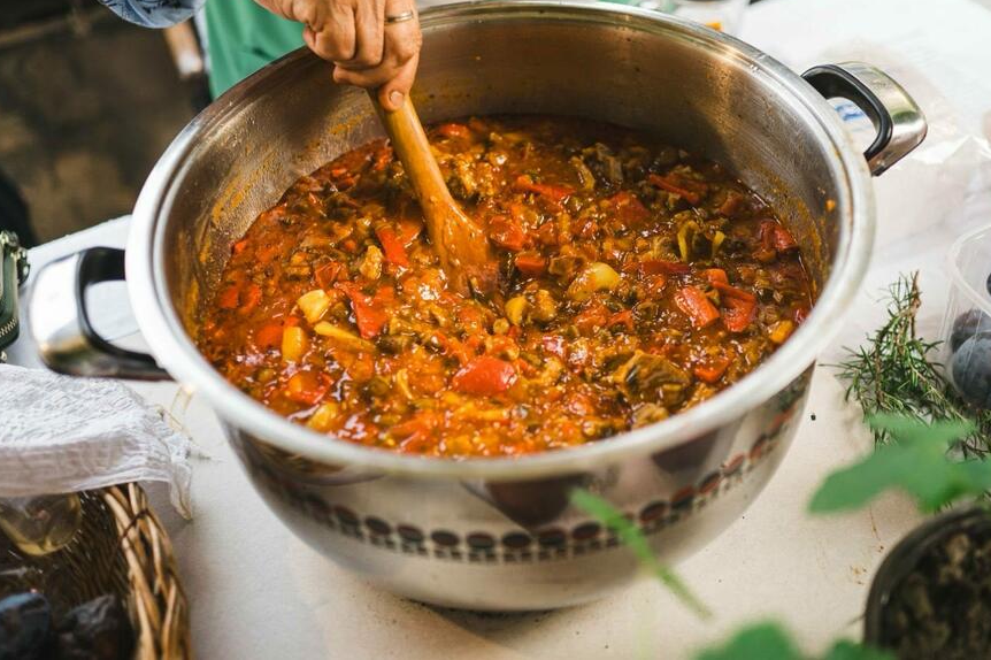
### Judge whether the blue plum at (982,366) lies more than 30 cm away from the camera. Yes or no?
Yes.

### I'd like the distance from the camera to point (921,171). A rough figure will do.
The depth is 93 cm.

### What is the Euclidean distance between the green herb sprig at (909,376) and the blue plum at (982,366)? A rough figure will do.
About 4 cm, straight-line.

